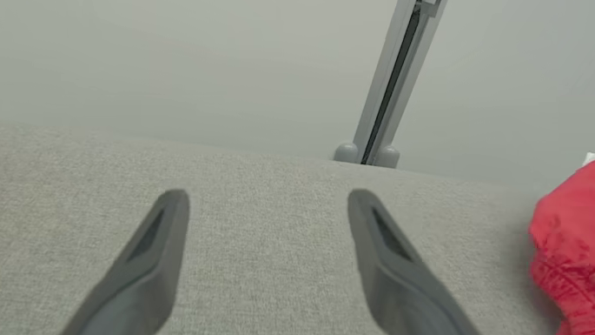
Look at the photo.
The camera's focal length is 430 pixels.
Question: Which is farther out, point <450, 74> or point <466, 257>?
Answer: point <450, 74>

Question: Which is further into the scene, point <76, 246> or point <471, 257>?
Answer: point <471, 257>

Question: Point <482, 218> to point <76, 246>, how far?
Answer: 31.0 cm

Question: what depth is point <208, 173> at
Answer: 34.2 cm

